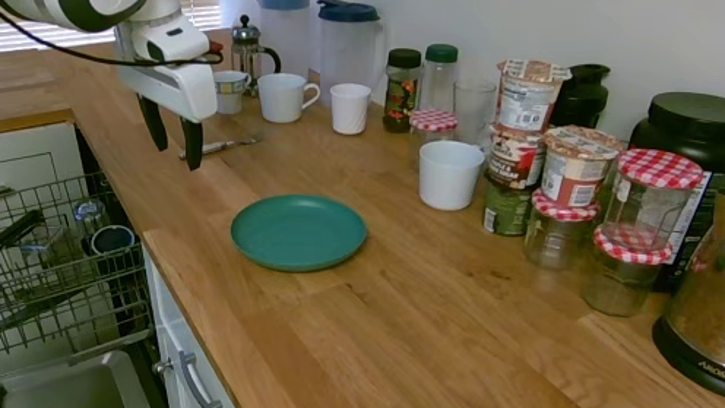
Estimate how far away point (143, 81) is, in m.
0.785
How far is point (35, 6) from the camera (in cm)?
62.8
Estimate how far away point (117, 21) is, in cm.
64.0
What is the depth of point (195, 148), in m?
0.806
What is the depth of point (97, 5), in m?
0.610
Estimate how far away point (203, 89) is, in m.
0.719
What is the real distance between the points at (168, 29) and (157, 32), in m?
0.016
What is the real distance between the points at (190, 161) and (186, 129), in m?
0.056
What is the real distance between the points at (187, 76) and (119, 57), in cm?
17.1
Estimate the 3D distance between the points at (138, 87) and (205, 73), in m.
0.144
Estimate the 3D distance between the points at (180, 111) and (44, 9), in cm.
19.5
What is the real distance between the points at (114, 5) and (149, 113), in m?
0.226
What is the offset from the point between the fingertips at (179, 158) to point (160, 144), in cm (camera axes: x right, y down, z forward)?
-3.2, -2.4, 1.2
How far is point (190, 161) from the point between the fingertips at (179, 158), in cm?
5.6
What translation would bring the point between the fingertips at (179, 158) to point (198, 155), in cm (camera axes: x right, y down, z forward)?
3.7, 0.2, -4.4
